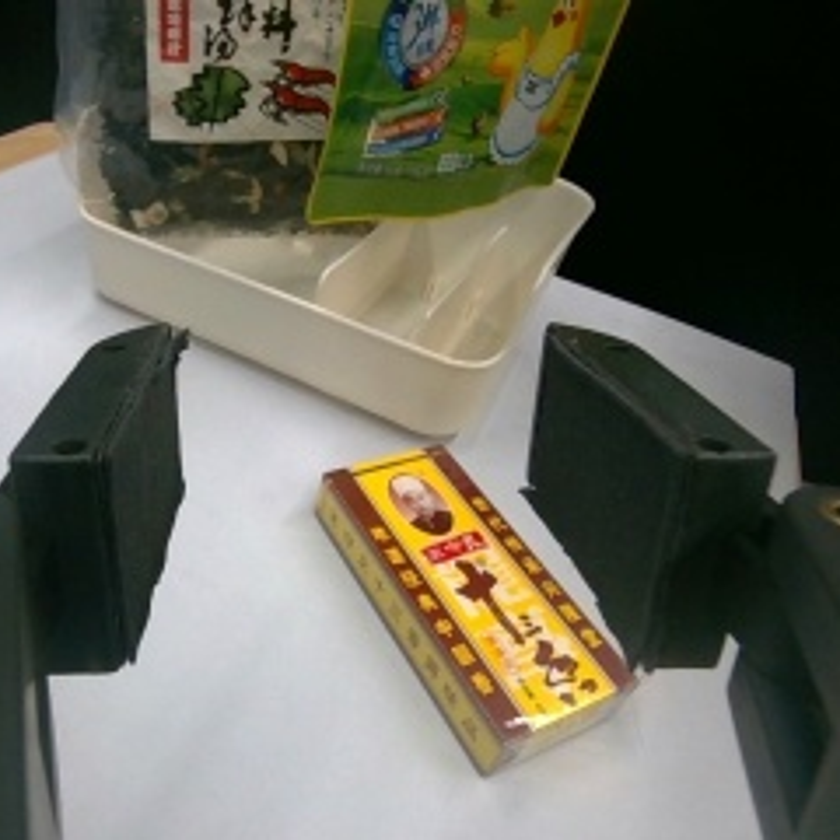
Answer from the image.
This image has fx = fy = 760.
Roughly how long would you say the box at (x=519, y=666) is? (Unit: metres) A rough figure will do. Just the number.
0.12
